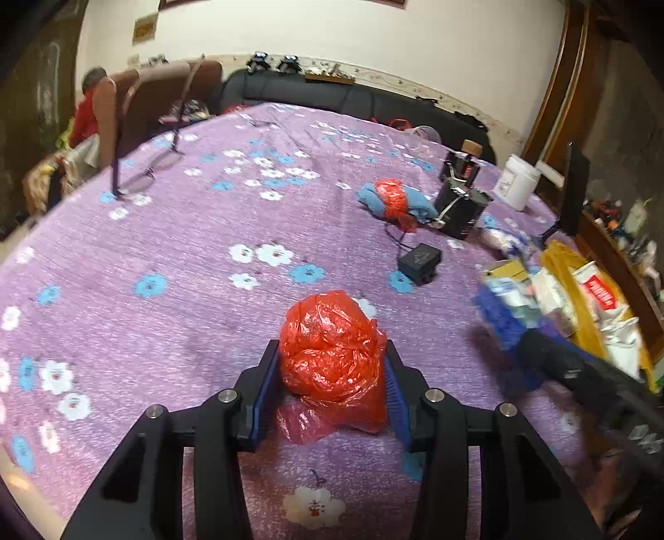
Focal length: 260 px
The red plastic bag seen at (330, 349) is fixed in place; which horizontal direction should the purple flowered cloth seen at (144, 300) be shifted to reach it? Return JSON. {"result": "right"}
Is the red plastic bag seen at (330, 349) wider than a width of 2 cm? Return JSON. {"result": true}
